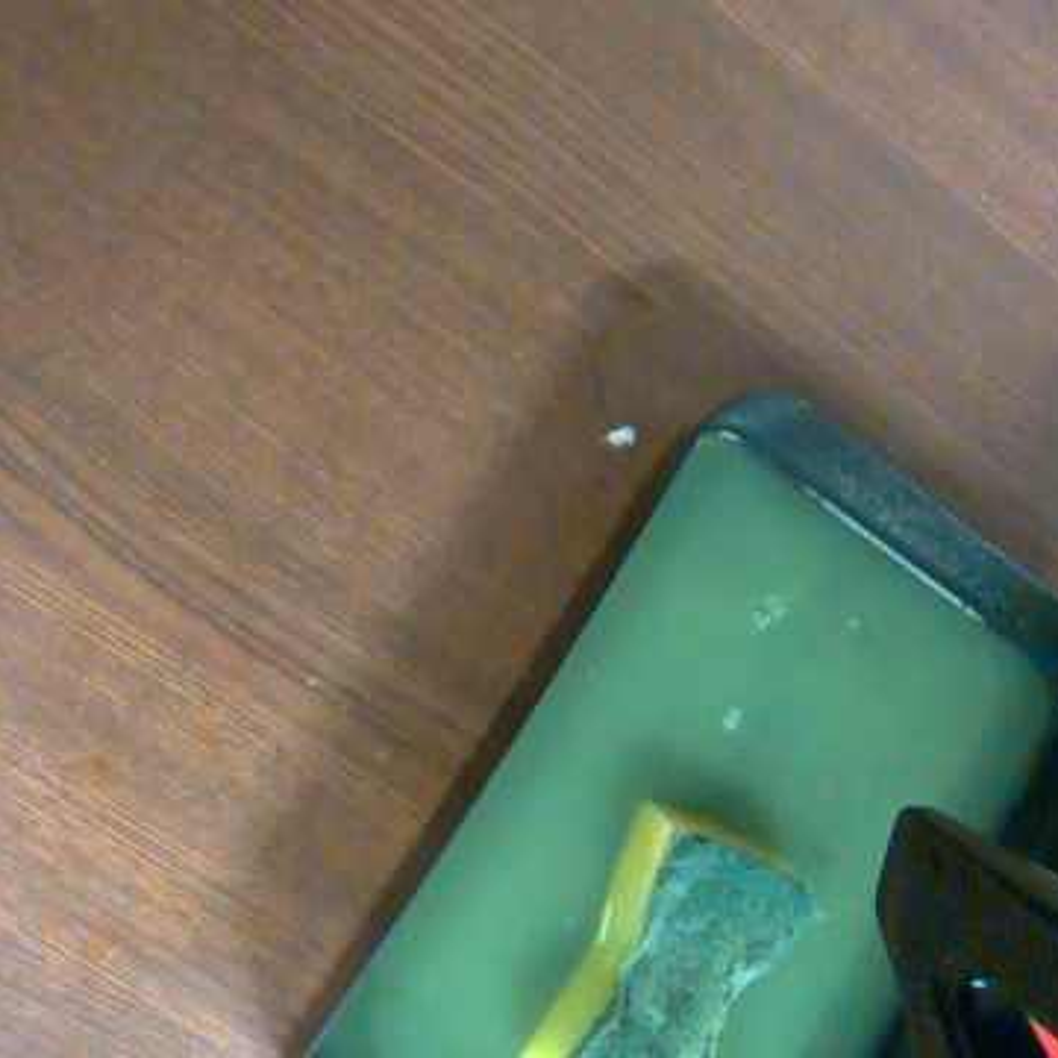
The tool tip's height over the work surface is 8.0 inches.
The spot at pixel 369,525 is 0.0 inches above the work surface.
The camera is 11.8 inches above the work surface.
